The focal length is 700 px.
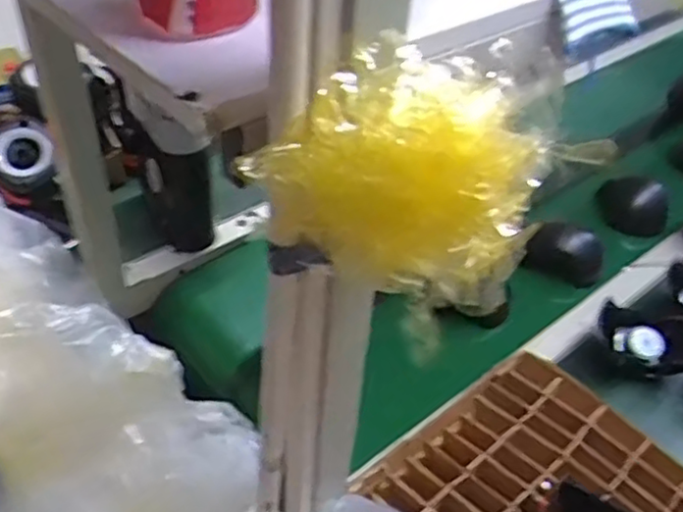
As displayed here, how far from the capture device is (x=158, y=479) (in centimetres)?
67.0

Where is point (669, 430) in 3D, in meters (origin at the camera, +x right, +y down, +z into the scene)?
(0.423, 0.224, 0.906)

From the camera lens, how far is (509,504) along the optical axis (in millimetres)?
696

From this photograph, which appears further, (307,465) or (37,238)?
(37,238)

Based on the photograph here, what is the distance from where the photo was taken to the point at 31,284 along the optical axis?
804mm

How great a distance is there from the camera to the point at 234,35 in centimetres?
40.1

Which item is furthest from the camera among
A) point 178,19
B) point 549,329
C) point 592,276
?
point 549,329

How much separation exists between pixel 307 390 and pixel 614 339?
1.730 feet

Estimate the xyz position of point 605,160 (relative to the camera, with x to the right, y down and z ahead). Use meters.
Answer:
(0.131, -0.047, 0.347)

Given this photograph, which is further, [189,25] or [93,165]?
[93,165]

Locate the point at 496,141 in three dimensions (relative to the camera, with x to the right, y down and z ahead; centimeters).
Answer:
(7.2, -5.4, 33.0)

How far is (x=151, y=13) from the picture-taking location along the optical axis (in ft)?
1.371

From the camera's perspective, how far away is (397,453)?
74.4 centimetres

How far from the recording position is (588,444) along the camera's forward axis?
758 millimetres

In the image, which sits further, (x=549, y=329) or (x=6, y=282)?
(x=549, y=329)

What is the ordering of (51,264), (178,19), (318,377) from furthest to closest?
(51,264), (318,377), (178,19)

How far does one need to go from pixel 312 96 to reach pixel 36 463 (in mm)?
507

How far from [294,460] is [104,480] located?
0.662 feet

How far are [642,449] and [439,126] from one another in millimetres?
569

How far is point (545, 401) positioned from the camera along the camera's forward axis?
2.610ft

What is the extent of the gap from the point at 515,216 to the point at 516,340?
785mm

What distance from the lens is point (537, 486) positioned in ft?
2.331

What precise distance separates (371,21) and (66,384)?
1.729 feet
